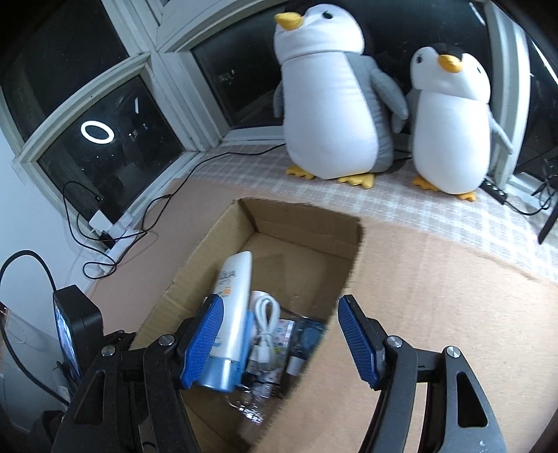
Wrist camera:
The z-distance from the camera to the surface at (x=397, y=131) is 242 millimetres.
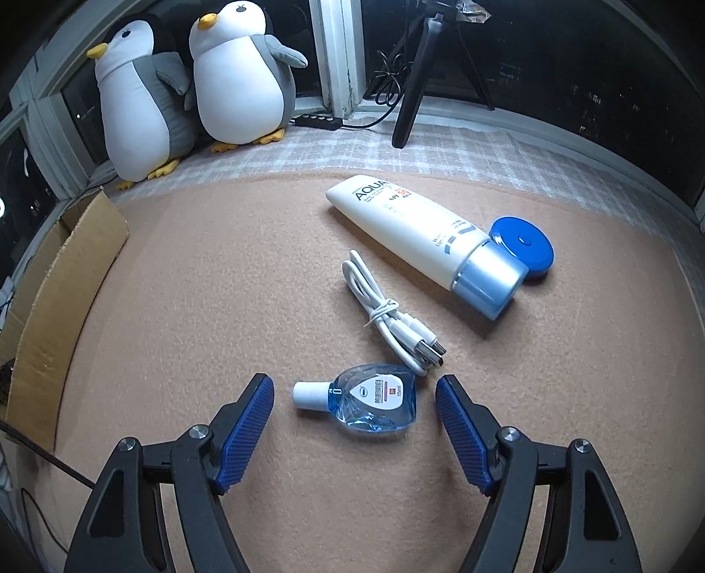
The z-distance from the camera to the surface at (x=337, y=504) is 102 millimetres.
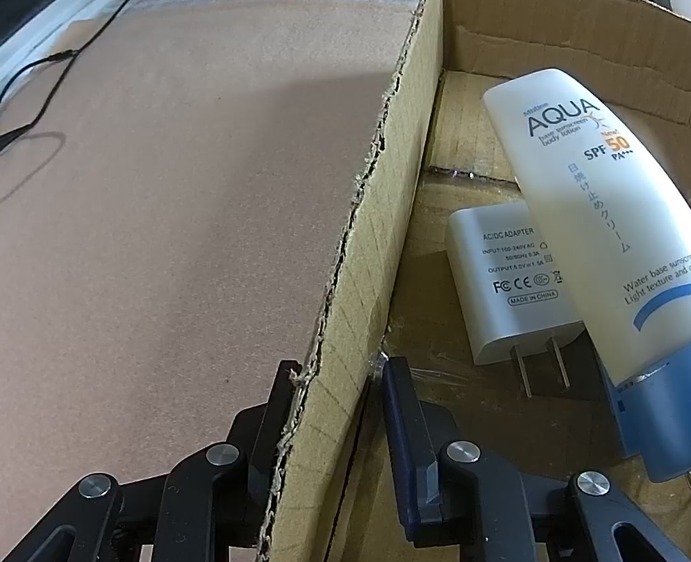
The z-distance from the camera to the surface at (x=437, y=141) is 178 millimetres.
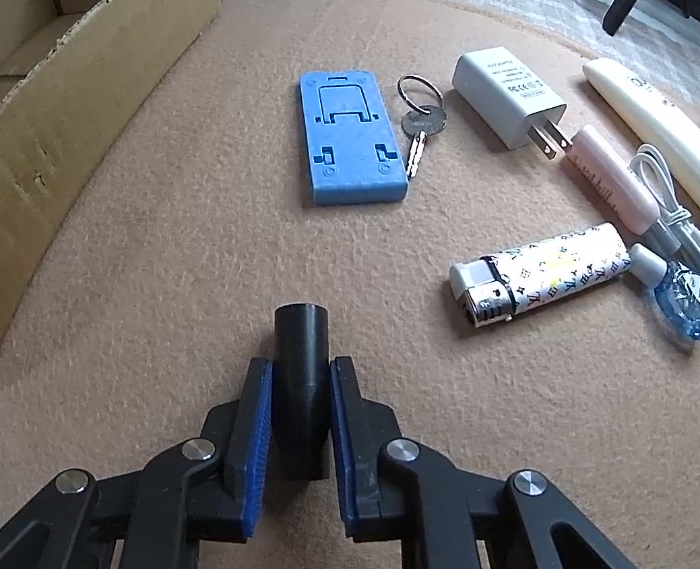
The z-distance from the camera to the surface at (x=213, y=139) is 168 millimetres.
